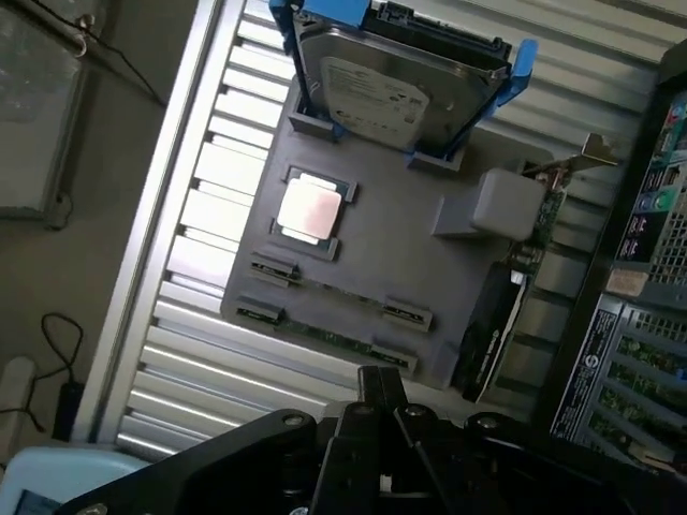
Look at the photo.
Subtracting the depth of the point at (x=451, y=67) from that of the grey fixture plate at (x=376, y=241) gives 14.9 cm.
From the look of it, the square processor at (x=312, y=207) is 32.1 cm from the camera.
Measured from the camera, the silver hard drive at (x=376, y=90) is 23.2 cm away.
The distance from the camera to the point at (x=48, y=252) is 119.9 cm.
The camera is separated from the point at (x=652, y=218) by 29.4 cm.
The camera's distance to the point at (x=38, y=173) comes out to 105.5 cm.
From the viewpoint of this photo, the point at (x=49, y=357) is 121.6 cm away.
